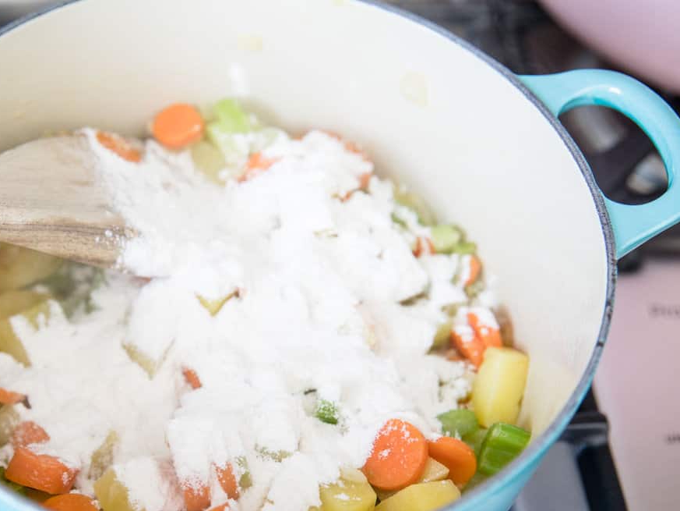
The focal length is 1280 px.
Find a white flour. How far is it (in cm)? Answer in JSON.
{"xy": [254, 338], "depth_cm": 43.5}
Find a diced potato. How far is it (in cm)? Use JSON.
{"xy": [0, 325], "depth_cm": 44.4}
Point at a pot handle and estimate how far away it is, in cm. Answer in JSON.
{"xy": [655, 129], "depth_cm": 39.3}
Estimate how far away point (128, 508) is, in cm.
38.6
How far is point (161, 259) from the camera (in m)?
0.437
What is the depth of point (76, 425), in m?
0.417
